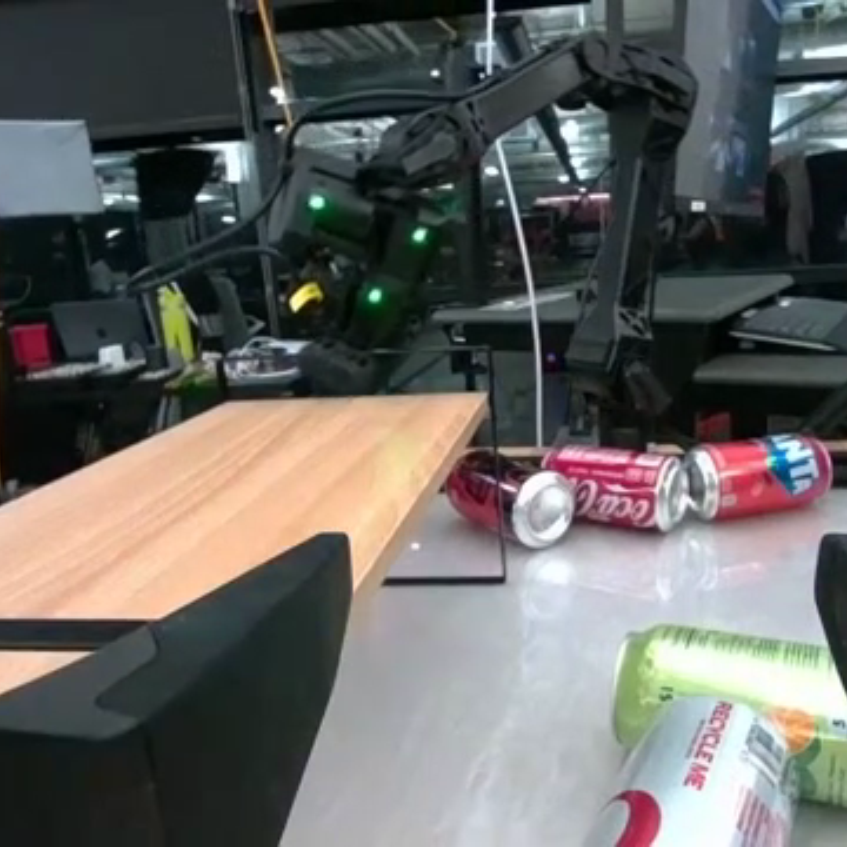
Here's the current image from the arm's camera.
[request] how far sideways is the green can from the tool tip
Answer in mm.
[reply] right by 105
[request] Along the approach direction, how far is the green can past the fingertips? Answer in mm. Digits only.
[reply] 183
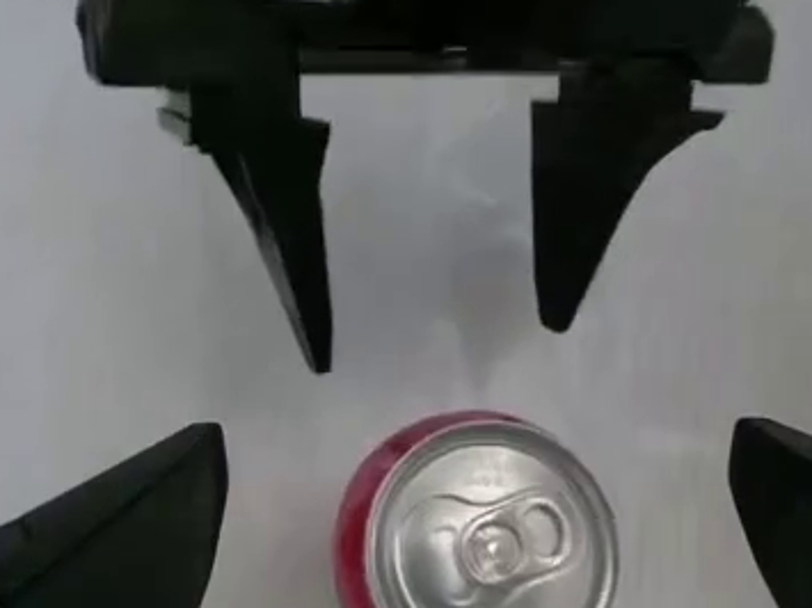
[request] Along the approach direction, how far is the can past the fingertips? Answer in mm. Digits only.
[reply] 35
